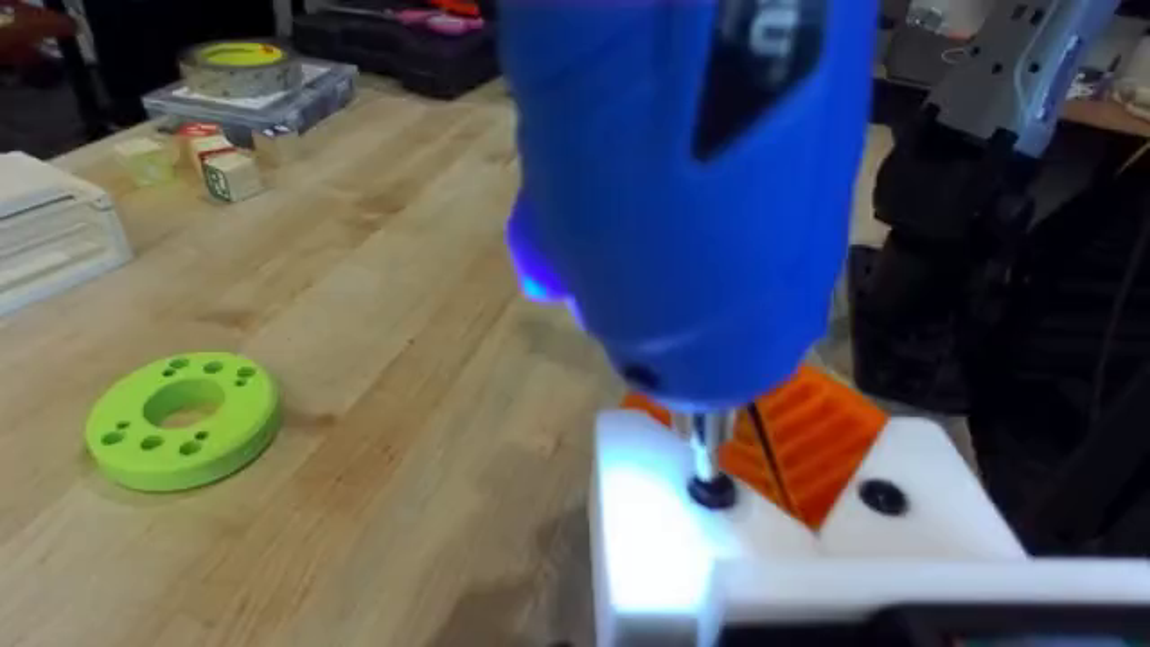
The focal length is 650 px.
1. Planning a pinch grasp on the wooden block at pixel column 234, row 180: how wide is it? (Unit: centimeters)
4.4
